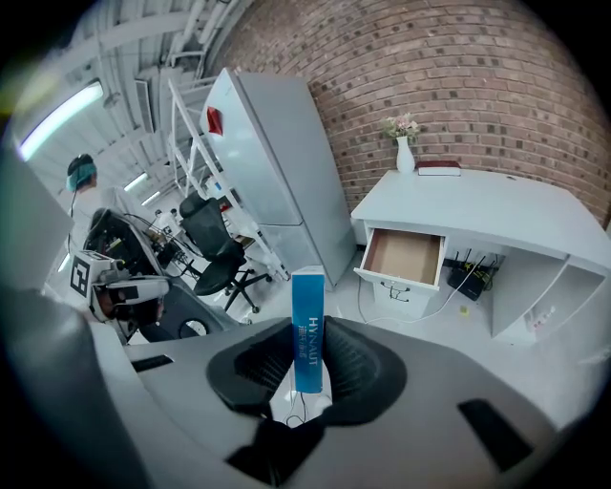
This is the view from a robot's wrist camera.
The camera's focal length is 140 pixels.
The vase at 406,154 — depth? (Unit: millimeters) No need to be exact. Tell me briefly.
About 664 mm.

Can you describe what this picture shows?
A gripper holds a slim blue box in a workshop-like room with a white desk whose drawer is open, a tall pale cabinet or fridge, an office chair and a person off to the left.

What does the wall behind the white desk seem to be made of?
Brick

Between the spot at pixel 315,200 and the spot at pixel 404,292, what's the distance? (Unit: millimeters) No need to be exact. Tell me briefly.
Straight line: 772 mm.

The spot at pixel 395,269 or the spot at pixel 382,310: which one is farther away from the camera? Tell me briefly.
I think the spot at pixel 382,310.

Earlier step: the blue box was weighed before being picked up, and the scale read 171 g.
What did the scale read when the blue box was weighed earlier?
The scale read 171 g.

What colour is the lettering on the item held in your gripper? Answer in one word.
White

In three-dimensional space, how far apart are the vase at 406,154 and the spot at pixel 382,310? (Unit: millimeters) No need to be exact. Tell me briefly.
1046 mm

